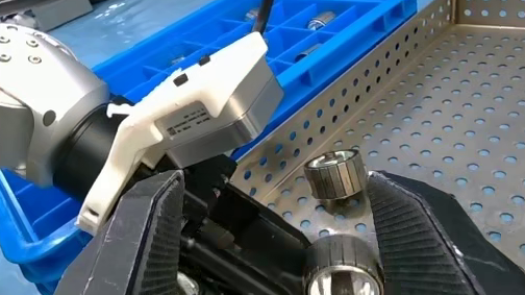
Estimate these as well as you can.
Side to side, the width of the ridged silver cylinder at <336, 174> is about 3.3 cm.
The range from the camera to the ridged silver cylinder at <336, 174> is 23.4 cm.
